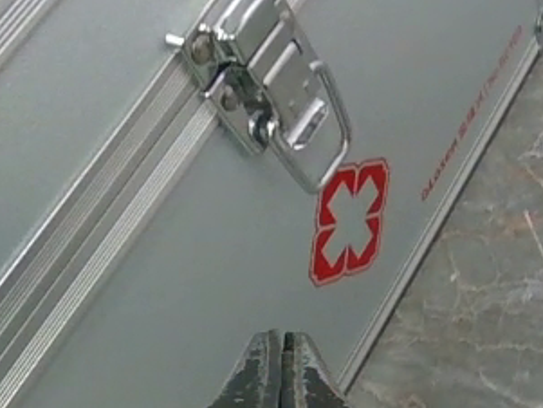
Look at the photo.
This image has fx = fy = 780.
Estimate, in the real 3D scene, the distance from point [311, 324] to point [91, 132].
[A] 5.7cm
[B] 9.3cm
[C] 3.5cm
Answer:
[B]
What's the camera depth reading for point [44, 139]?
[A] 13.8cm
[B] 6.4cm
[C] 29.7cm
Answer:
[A]
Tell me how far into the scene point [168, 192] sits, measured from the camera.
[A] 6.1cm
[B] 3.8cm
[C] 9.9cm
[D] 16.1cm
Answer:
[D]
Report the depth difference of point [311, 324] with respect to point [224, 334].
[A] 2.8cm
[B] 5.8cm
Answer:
[A]
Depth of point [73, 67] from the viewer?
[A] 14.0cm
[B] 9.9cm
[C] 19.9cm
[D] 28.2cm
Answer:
[A]
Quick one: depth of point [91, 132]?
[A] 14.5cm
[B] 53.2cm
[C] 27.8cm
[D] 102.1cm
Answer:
[A]
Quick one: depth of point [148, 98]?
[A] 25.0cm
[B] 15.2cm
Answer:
[B]
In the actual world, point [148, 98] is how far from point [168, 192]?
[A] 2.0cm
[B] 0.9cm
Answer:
[A]
